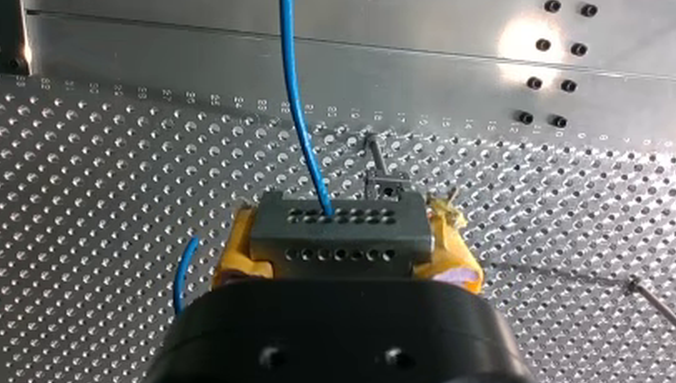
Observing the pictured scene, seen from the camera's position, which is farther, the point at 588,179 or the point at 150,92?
the point at 588,179

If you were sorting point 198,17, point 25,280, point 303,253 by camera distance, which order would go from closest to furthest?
point 303,253 < point 198,17 < point 25,280

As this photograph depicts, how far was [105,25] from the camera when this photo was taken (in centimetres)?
40.0

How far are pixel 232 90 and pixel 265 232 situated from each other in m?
0.323

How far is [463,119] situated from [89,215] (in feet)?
1.143

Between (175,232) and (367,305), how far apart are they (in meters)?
0.415

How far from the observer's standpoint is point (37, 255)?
1.555 feet

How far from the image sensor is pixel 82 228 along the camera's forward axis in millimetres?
464

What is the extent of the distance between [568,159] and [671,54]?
0.115 meters

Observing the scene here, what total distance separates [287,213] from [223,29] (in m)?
0.319

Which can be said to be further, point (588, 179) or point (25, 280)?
point (25, 280)

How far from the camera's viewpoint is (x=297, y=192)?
455mm

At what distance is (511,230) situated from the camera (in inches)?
18.59

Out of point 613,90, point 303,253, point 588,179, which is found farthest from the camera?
point 588,179

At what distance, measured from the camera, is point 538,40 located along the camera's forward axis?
409 millimetres

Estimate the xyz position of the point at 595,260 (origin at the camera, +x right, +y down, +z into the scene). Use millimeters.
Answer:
(250, 67, 485)

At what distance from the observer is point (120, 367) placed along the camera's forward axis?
52.3 centimetres

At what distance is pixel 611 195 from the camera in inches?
18.13

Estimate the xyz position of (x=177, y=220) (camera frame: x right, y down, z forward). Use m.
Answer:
(-0.149, 0.027, 0.463)

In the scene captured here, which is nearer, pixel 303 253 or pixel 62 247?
pixel 303 253

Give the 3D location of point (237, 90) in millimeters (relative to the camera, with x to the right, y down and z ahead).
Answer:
(-85, -85, 420)

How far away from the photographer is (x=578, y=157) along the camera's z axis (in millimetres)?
447

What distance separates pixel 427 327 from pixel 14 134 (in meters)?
0.463
